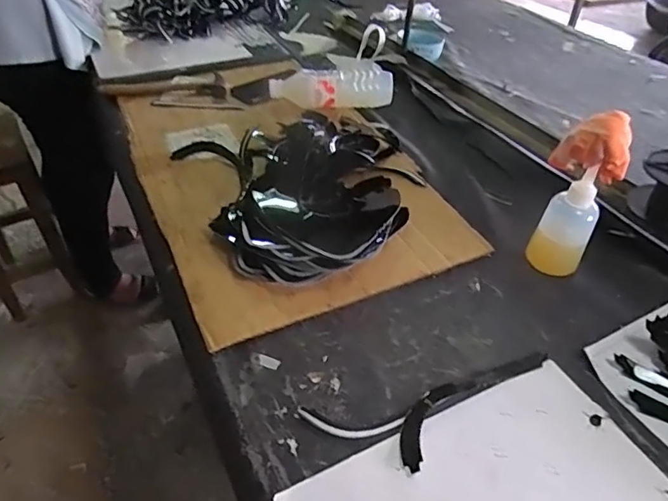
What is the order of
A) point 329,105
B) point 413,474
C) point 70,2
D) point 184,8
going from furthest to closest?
point 184,8
point 70,2
point 329,105
point 413,474

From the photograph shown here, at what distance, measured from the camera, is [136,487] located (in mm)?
1233

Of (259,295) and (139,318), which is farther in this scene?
(139,318)

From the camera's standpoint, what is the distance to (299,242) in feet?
2.02

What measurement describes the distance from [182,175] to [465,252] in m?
0.46

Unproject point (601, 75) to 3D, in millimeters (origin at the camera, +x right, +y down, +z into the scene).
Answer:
(647, -423, 1216)

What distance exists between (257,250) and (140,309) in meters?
1.20

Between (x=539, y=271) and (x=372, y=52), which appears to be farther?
(x=372, y=52)

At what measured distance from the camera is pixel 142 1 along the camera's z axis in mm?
1216

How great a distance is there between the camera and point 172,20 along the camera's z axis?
1.24 meters

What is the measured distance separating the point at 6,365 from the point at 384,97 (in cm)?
135.4

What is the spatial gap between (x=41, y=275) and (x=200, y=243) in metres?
1.33

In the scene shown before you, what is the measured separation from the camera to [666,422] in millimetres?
494

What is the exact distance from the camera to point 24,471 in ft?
4.17

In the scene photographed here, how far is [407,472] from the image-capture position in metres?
0.45

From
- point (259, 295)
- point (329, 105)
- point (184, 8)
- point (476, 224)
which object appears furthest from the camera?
point (184, 8)

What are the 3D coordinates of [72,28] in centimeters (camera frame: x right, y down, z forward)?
(-57.5, -48.8, 111.5)

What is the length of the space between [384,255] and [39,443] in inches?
46.87

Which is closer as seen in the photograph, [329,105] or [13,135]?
[329,105]

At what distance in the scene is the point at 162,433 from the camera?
4.232 ft

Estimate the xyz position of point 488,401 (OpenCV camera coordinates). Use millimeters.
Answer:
(153, 150, 500)

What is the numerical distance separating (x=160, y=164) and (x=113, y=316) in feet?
3.24

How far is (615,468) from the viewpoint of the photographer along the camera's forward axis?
44.8cm
